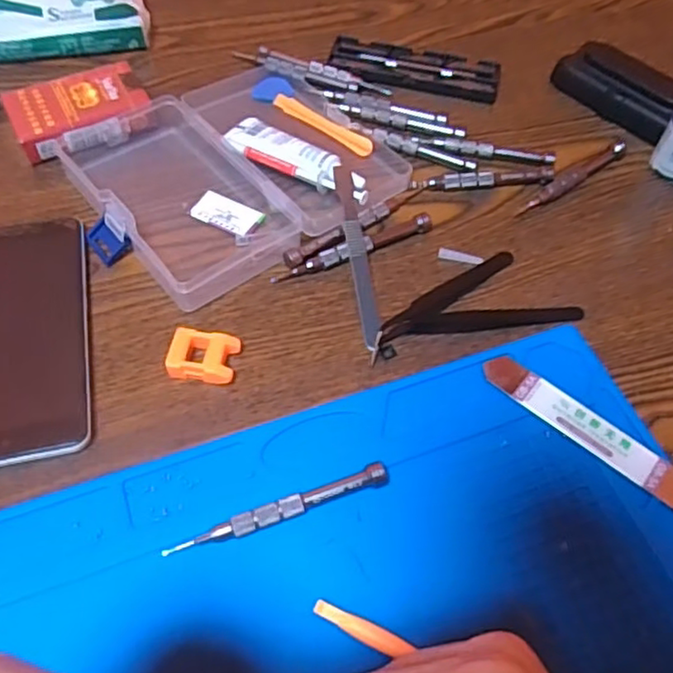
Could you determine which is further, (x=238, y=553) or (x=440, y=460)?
(x=440, y=460)

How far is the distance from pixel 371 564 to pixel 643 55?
0.456 m

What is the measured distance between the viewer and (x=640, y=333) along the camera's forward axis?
1.217 feet

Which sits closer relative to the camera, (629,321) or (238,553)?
(238,553)

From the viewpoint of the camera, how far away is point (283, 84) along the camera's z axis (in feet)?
1.560

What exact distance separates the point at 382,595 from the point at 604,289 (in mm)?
225

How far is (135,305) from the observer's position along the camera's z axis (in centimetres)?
36.7

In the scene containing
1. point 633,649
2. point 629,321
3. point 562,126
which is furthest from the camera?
point 562,126

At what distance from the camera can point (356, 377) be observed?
345 mm

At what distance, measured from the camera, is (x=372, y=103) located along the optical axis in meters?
0.462

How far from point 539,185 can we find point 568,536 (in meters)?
0.230

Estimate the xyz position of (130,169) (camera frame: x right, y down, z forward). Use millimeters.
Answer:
(-135, -109, 426)

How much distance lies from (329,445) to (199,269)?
0.434ft

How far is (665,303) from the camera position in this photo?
385mm

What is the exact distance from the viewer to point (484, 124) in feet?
1.540

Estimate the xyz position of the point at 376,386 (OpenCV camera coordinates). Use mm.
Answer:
(21, 26, 343)

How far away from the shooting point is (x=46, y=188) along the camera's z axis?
417 mm

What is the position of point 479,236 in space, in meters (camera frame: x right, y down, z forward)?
(0.090, -0.063, 0.408)

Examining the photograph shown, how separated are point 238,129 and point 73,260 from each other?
0.467ft

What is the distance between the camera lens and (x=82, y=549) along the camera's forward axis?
28.7cm

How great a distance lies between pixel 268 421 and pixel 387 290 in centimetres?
10.7

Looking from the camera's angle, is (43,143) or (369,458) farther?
(43,143)

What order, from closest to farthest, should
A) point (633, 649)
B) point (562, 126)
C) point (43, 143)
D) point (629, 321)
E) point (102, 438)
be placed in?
point (633, 649)
point (102, 438)
point (629, 321)
point (43, 143)
point (562, 126)
